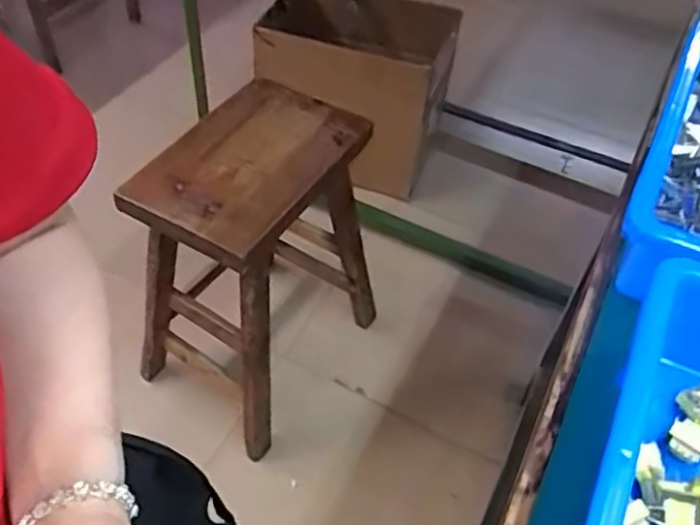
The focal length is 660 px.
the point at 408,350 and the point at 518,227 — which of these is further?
the point at 518,227

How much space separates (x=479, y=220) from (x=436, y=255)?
0.542ft

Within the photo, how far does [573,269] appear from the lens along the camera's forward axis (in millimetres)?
1309

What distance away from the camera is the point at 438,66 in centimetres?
137.8

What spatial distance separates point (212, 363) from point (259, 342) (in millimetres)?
131

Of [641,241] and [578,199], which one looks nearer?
[641,241]

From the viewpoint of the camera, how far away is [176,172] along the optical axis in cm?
84.6

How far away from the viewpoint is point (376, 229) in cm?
135.7

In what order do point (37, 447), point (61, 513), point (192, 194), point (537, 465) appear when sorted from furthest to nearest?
point (192, 194), point (537, 465), point (37, 447), point (61, 513)

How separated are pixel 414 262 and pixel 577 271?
31.1 cm

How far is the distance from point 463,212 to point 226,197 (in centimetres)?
72.7

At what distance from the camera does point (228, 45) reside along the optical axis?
1285 millimetres

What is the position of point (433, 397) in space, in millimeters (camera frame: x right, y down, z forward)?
(146, 238, 1183)

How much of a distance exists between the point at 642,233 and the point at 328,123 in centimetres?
65.0

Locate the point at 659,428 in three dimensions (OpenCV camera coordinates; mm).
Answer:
(146, 78, 321)

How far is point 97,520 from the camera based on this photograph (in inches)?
10.51

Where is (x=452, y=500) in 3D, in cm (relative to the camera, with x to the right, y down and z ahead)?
(16.2, 37.7, 106.3)

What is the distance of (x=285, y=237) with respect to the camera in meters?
1.19

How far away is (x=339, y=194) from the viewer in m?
1.02

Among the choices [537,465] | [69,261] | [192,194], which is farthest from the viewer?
[192,194]

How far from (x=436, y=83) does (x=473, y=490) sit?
827 millimetres

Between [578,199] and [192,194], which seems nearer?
[192,194]

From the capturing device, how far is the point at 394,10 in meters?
1.32
